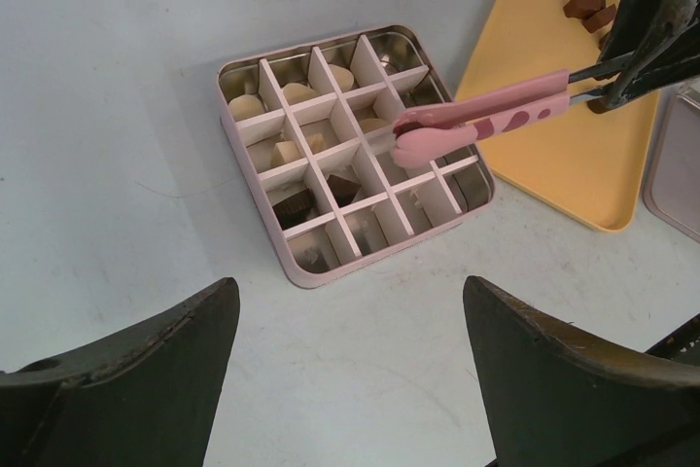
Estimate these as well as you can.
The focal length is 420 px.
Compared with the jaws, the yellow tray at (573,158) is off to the right.
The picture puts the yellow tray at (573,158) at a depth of 44cm.
